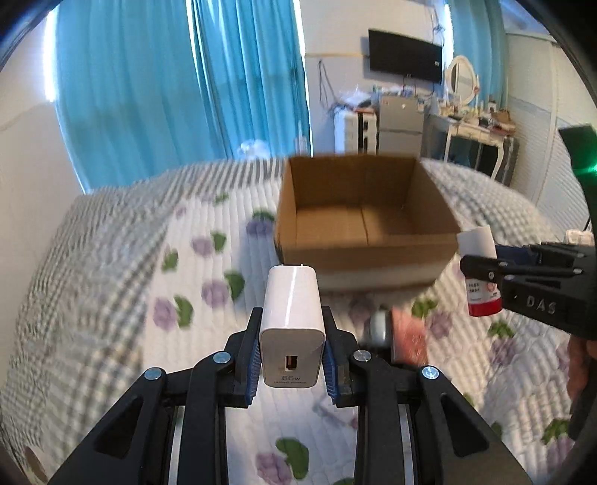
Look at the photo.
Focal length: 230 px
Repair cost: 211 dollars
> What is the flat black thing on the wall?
A television
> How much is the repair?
211 dollars
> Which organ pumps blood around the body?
The heart
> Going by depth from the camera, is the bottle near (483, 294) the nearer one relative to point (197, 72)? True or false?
True.
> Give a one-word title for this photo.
Bedroom
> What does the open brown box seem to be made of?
It seems to be made of cardboard.
